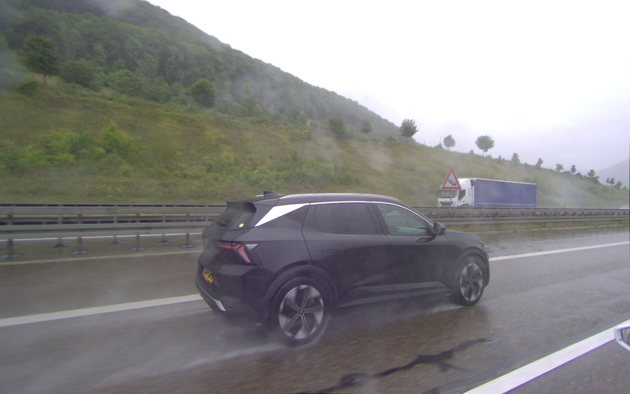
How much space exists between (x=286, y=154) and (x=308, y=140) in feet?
36.1

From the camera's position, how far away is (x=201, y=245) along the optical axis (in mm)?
2868

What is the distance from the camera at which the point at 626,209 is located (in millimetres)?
28045

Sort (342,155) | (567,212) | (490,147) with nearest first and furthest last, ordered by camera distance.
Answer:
(490,147) → (567,212) → (342,155)

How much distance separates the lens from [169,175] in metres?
32.8

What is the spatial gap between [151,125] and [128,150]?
11.7 metres

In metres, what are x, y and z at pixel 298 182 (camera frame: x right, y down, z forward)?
(-2.38, -2.02, 39.85)

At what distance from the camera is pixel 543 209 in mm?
20225

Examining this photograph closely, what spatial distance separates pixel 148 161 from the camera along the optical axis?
34707mm

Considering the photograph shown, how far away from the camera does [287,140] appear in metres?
55.5

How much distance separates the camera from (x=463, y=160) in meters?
15.4

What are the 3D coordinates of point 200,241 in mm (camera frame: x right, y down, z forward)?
(-1073, 370, 2959)

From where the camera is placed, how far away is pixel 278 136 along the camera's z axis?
182 ft

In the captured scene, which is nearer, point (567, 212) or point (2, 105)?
point (567, 212)

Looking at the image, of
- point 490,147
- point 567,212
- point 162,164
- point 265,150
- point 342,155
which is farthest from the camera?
point 342,155

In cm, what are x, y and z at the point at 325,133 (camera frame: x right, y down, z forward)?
(173, -1312, 6684)

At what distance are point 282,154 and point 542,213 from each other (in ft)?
112

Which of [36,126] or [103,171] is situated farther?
[36,126]

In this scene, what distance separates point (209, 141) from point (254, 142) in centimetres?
739

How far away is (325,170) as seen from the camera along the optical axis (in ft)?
146

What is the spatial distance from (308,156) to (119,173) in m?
25.7

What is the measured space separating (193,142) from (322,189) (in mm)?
18512

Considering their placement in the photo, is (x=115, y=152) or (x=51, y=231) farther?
(x=115, y=152)
